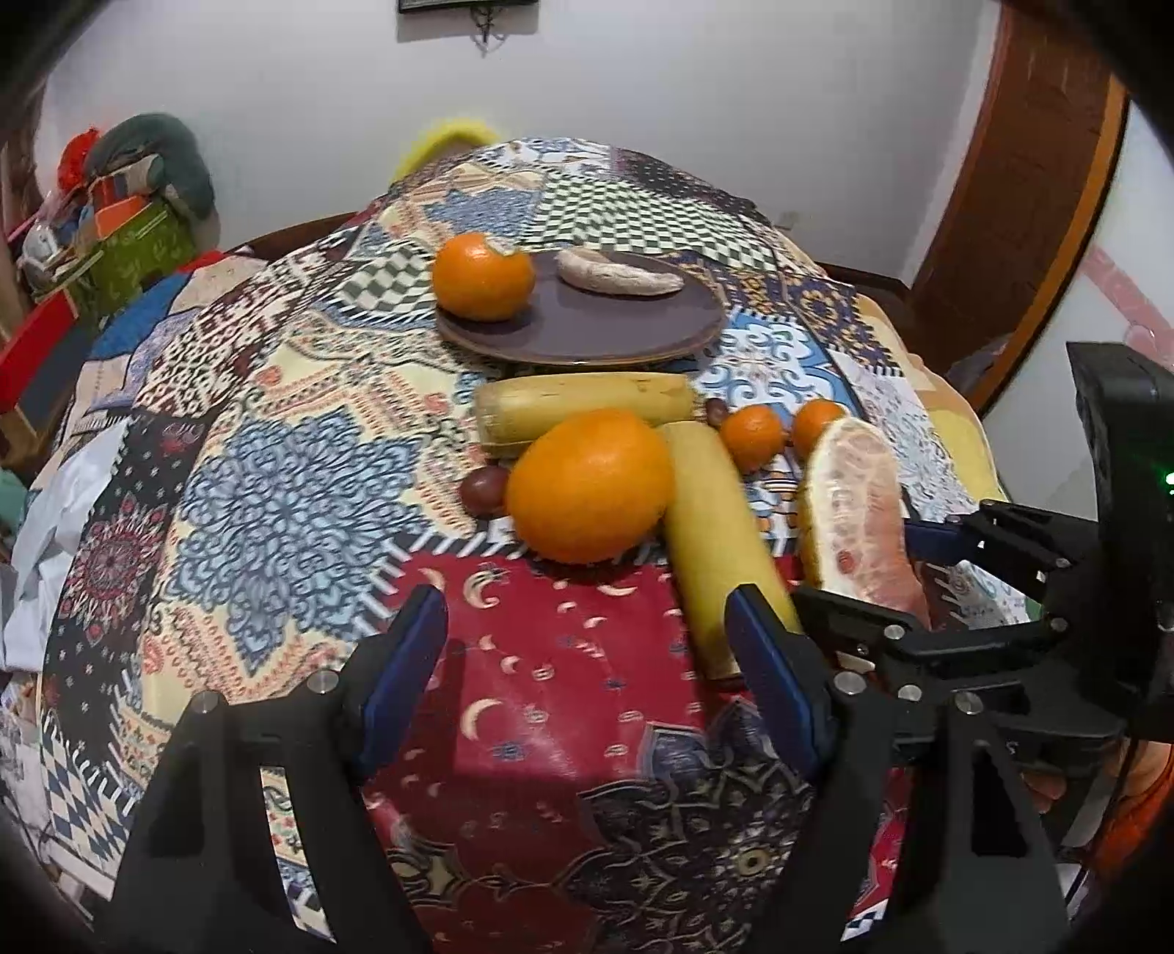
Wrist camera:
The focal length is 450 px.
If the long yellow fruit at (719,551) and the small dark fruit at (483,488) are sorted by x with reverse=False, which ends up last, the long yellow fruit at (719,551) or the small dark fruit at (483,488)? the long yellow fruit
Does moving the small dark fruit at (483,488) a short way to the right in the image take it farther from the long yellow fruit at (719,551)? no
